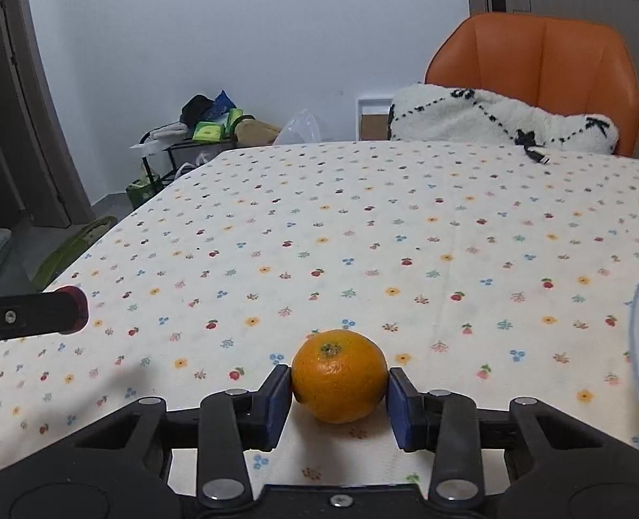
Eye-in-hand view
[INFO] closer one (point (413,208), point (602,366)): point (602,366)
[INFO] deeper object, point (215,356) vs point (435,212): point (435,212)
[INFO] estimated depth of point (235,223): 0.33 m
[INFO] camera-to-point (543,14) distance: 1.12 m
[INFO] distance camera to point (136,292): 0.27 m
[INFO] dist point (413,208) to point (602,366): 0.19 m
